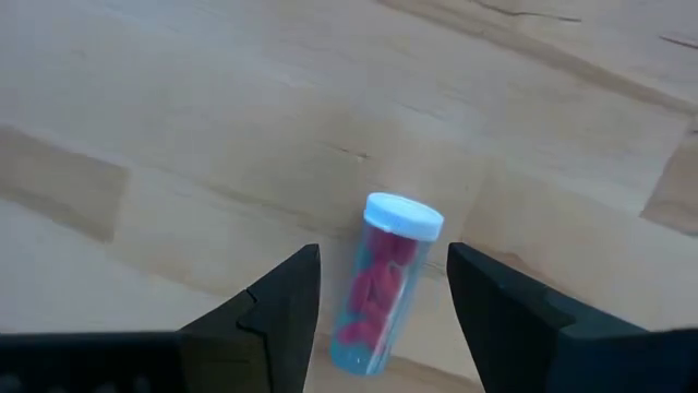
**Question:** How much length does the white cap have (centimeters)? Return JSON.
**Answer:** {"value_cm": 2.7}

